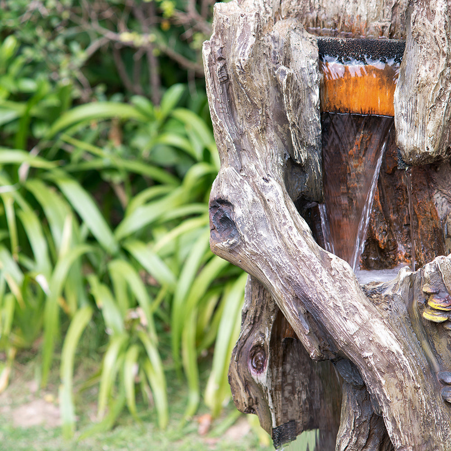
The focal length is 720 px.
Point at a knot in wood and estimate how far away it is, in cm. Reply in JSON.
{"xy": [257, 358], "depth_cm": 127.4}
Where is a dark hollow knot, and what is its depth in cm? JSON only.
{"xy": [222, 220], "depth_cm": 113.6}
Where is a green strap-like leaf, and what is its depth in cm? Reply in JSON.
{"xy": [69, 368], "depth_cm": 193.3}
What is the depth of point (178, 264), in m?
2.140
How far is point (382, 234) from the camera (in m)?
1.255
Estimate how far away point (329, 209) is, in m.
1.274
